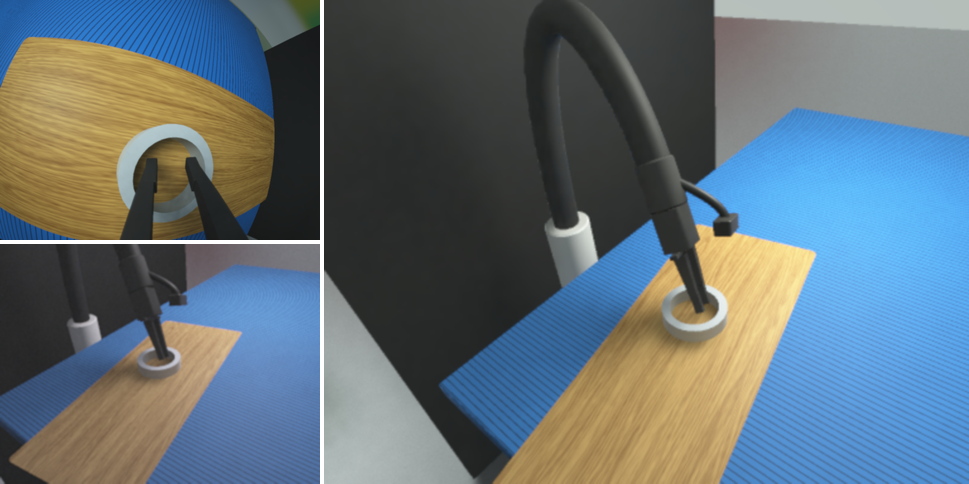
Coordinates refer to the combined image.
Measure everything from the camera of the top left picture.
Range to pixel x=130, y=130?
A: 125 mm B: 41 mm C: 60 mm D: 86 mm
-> A
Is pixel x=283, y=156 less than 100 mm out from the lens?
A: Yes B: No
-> B
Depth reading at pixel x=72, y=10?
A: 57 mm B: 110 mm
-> B
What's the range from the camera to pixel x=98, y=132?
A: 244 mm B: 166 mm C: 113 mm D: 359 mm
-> C
